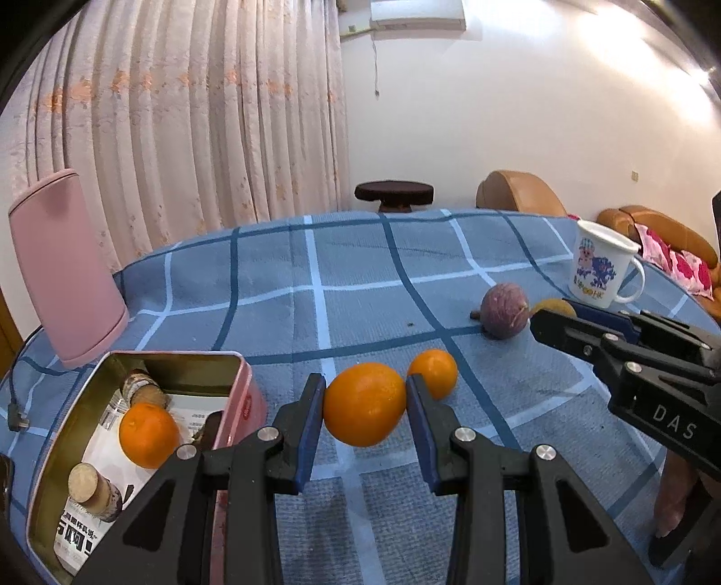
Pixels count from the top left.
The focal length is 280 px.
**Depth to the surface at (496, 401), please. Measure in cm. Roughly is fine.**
Estimated at 17cm.

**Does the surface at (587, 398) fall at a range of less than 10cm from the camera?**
no

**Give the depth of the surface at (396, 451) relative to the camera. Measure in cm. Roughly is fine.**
Roughly 15cm from the viewpoint.

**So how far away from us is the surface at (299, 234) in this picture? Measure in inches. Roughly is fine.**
About 14in.

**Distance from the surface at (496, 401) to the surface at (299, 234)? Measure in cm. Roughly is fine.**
It comes to 30cm.

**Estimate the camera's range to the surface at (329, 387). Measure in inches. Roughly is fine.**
Depth: 4in.

